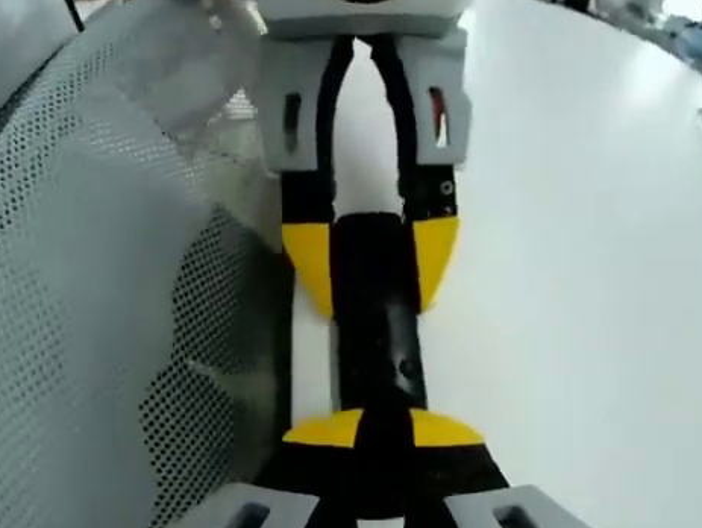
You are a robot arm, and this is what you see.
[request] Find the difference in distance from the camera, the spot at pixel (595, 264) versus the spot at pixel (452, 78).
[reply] That's about 47 millimeters.
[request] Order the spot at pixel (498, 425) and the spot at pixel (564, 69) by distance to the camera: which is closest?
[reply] The spot at pixel (498, 425).
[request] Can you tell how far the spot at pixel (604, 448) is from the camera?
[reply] The depth is 108 millimeters.
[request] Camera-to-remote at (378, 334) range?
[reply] Estimated at 138 millimeters.
